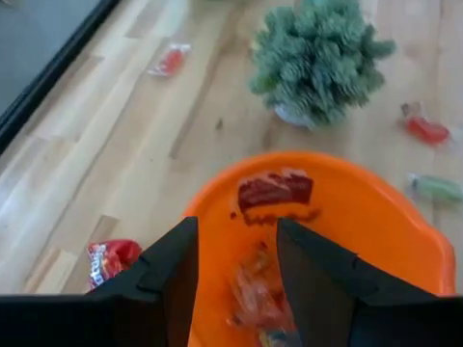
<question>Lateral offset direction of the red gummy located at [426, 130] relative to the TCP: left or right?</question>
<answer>Right, I think.</answer>
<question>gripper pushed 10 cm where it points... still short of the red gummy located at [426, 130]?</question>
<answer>yes</answer>
